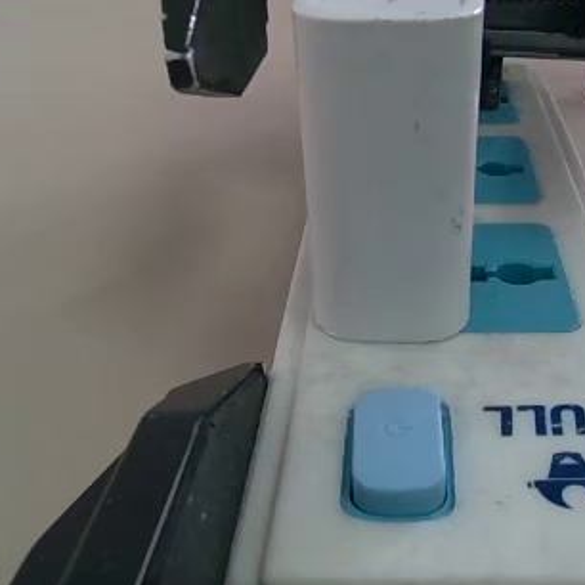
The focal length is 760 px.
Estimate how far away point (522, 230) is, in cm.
14.0
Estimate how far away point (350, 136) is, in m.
0.094
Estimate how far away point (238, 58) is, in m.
0.140
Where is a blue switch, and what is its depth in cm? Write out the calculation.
Location: (400, 442)
Edge pixels: (346, 454), (450, 454)
Span in pixels = 450 − 346 = 104 px
Real span ≈ 1.2 cm
Distance = focal length × real span ÷ span in pixels = 760 × 1.2 ÷ 104 = 8.8 cm
